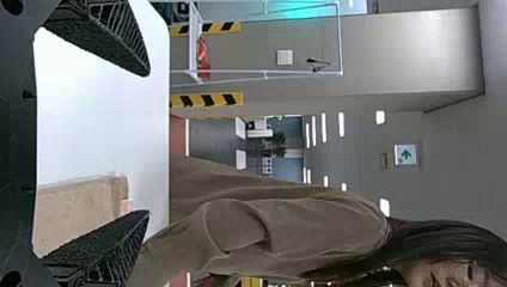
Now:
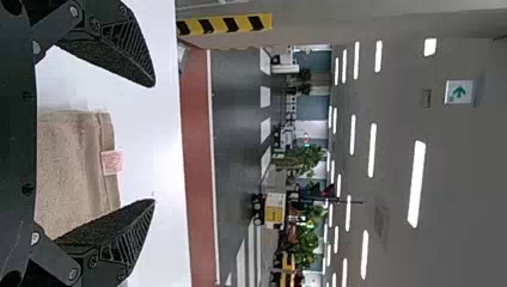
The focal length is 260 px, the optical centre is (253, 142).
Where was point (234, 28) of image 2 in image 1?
[211, 102]
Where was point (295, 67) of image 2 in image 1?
[269, 132]
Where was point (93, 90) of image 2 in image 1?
[120, 163]
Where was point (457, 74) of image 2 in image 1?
[402, 140]
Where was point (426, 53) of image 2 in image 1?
[378, 121]
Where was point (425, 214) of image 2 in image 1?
hidden
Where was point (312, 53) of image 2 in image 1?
[285, 118]
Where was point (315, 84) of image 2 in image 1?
[288, 147]
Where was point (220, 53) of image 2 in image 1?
[198, 121]
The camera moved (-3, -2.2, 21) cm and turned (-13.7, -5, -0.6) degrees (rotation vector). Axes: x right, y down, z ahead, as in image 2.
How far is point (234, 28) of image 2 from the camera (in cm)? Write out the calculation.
Same point in image 1: (211, 102)
Lens distortion: small
Corrected for the turn = (211, 102) rotated by (13.7, 5, 0.6) degrees = (233, 35)
Parallax in y = 35 - 28 = 7 px, too small to triangulate
Depth ≈ 191.0 cm
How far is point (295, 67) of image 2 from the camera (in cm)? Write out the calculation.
Same point in image 1: (269, 132)
Lens distortion: small
Corrected for the turn = (269, 132) rotated by (13.7, 5, 0.6) degrees = (294, 68)
Parallax in x = 294 - 295 = -1 px, too small to triangulate
Depth ≈ 871.6 cm
